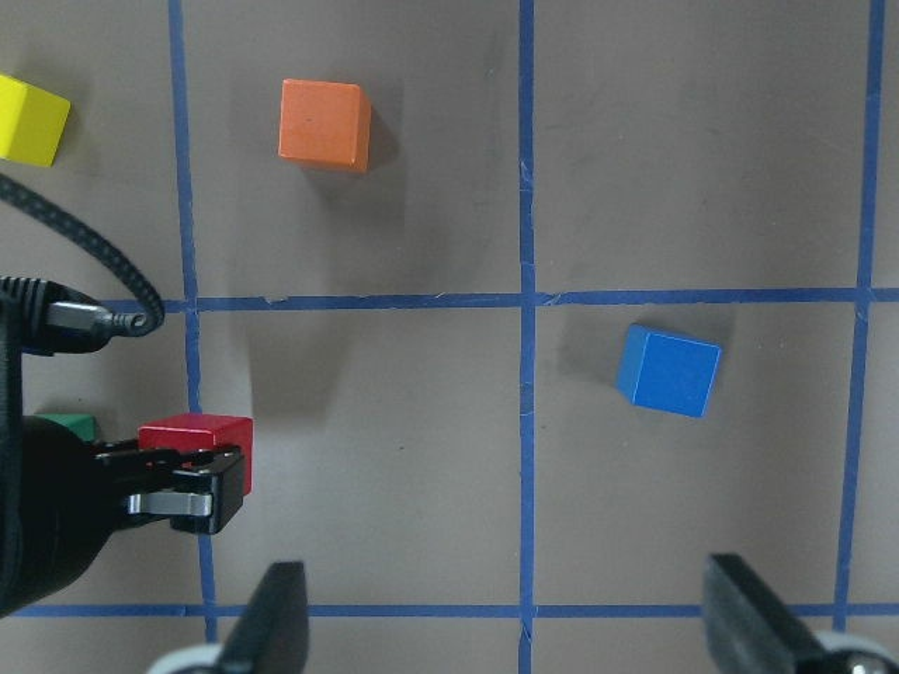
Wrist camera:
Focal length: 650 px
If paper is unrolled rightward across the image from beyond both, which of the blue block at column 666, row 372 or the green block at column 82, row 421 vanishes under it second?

the blue block

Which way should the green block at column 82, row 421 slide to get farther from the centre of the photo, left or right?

left

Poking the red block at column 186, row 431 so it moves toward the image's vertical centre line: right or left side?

left

